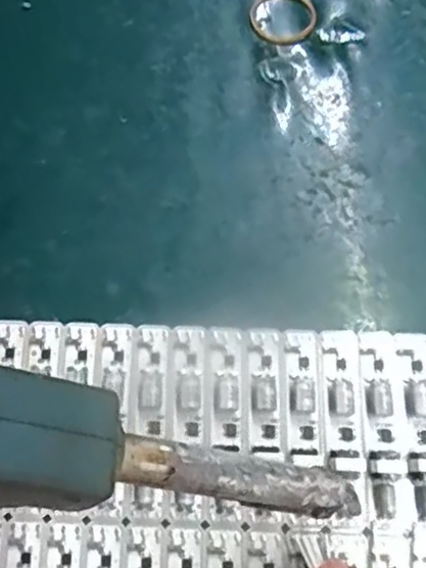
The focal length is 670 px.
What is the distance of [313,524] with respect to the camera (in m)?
0.26

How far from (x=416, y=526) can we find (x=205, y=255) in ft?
0.43

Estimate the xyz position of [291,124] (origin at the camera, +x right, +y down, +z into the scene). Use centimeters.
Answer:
(3.6, -7.3, 30.4)

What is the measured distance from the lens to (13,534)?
0.848ft

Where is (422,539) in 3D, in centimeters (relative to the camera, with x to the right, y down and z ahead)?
(7.7, 9.4, 26.1)

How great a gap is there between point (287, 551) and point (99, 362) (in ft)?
0.33

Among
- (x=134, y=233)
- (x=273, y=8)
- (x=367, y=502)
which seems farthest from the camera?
(x=273, y=8)

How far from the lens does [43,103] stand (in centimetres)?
30.2

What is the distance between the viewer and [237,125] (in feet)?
1.01

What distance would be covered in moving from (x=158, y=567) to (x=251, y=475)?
3.29 inches

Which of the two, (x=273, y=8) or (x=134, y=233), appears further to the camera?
(x=273, y=8)

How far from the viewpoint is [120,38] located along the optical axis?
311mm

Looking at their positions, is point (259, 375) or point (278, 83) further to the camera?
point (278, 83)

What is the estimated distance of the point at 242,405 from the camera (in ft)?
0.89

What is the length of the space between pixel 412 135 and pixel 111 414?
0.672 feet

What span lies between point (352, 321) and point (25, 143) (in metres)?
0.17

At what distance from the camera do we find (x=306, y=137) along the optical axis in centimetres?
30.3

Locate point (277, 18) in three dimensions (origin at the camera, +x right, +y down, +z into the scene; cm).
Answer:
(3.1, -12.9, 32.0)

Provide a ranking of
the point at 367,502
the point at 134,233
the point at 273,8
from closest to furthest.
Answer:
the point at 367,502, the point at 134,233, the point at 273,8

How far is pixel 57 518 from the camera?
0.855 feet

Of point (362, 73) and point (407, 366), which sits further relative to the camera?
point (362, 73)

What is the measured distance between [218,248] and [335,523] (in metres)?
0.12

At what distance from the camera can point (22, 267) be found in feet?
0.95
